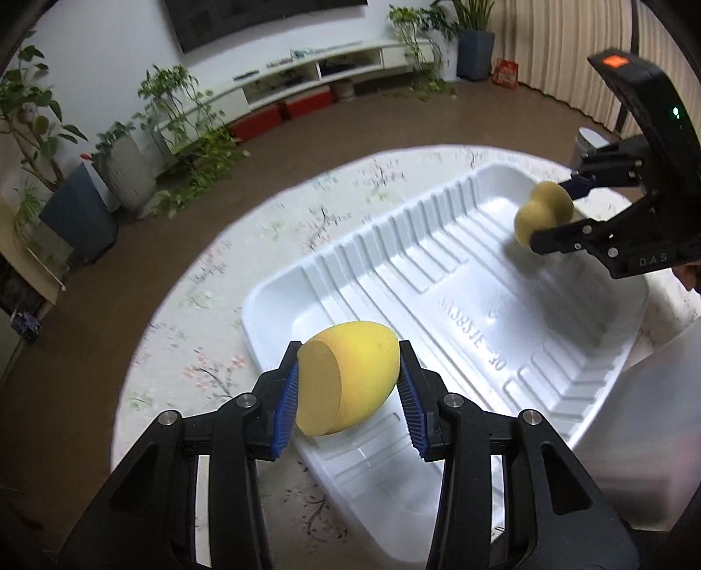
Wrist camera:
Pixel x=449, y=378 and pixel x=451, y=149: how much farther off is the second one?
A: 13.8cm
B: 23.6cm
A
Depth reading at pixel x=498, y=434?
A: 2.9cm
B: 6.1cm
B
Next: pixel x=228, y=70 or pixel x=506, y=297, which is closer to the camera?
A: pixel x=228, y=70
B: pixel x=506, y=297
B
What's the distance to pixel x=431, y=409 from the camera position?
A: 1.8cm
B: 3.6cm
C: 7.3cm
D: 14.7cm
C
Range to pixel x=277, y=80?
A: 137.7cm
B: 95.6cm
A
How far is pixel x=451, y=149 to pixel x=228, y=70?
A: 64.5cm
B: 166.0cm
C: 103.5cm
B
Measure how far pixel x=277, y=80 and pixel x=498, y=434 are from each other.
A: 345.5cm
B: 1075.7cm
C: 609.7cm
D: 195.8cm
D
